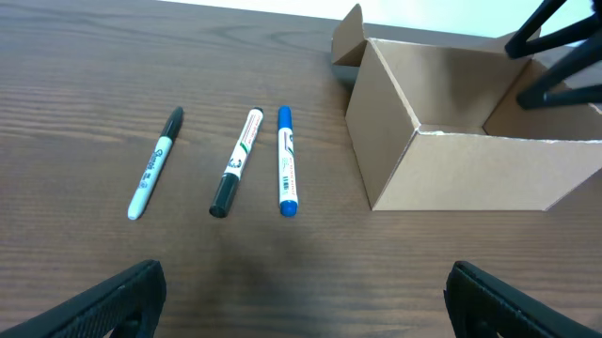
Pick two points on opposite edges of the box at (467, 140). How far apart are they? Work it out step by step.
True size ≈ 16.9 cm
Endpoints: (467, 46), (467, 209)
Size in pixels = 209 - 46 = 163 px
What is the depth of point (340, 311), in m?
0.218
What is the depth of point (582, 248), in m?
0.286
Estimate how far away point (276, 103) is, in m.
0.370
